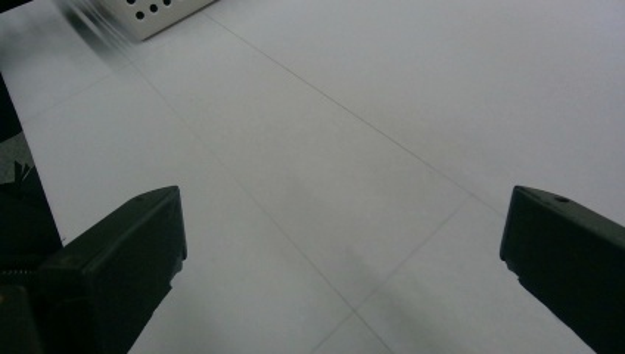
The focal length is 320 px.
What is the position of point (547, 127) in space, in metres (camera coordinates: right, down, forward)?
(0.146, -0.031, 0.196)

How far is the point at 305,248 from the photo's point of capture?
0.176 metres

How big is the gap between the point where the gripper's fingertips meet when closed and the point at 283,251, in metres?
0.076

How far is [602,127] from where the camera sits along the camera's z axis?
0.190 meters

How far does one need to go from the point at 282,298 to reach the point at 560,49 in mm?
260

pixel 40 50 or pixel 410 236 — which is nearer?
pixel 410 236

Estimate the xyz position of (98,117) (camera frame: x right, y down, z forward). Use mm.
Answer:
(-180, -51, 269)

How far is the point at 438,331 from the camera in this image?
0.144 meters

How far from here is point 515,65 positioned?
0.753 ft

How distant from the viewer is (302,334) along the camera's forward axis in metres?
0.152

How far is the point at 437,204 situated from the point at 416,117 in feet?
0.220

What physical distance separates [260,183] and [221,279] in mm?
63

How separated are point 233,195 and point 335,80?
120 millimetres

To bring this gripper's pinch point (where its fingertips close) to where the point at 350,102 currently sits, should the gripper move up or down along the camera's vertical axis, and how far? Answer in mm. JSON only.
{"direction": "up", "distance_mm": 63}

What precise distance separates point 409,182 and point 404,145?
0.028 m

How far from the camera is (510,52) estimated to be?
0.238 metres

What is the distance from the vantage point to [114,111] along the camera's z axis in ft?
0.885

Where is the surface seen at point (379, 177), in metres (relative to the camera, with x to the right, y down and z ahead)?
(0.042, 0.000, 0.194)

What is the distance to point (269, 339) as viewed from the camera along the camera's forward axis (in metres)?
0.153

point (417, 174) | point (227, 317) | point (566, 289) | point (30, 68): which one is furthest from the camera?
point (30, 68)

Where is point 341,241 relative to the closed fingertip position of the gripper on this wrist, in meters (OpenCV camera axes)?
(0.007, 0.026, 0.063)

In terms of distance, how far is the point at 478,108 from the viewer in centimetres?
21.3

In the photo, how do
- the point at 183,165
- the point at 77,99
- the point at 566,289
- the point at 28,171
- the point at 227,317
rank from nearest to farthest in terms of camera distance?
the point at 566,289 < the point at 227,317 < the point at 183,165 < the point at 28,171 < the point at 77,99

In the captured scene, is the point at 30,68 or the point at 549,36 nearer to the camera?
the point at 549,36

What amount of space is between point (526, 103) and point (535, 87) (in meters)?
0.017

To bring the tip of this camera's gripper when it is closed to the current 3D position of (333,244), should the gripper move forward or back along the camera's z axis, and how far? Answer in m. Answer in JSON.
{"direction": "forward", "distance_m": 0.063}

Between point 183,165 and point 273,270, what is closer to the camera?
point 273,270
